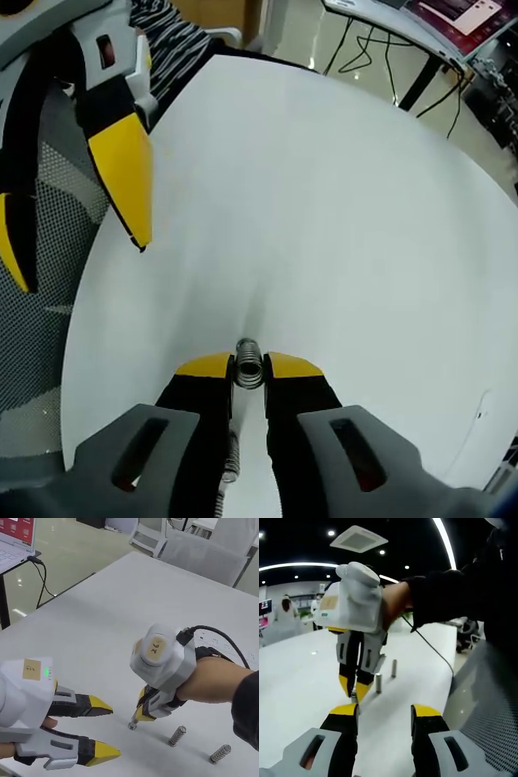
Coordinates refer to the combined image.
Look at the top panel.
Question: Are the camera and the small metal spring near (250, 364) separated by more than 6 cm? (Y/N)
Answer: Y

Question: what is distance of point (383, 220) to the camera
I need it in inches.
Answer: approximately 8.3 in

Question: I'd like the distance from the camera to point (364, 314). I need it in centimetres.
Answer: approximately 18.4 cm

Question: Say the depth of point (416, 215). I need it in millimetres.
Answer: approximately 220 mm

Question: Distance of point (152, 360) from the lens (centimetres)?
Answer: approximately 15.6 cm

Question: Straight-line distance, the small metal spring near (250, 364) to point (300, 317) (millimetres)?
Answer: approximately 78 mm

